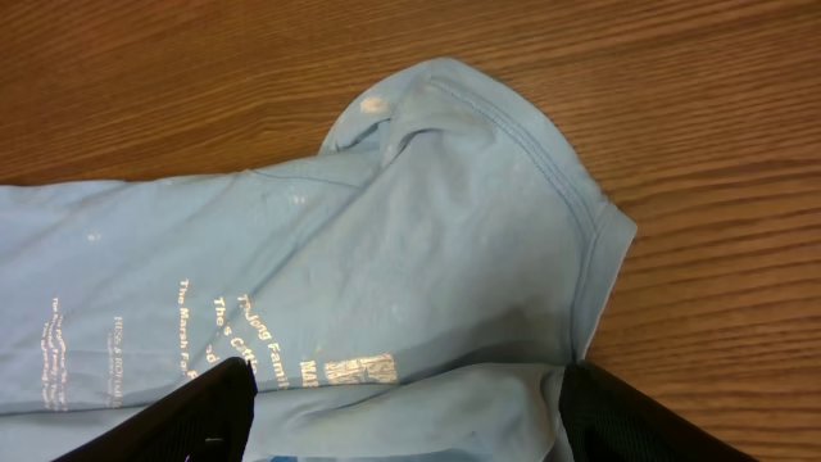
1. Still short of the shirt seen at column 423, row 220 after the jaws advance 5.7 inches straight ahead? Return a boolean.
True
2. Would you say the shirt seen at column 423, row 220 is left or right of the gripper?
Right.
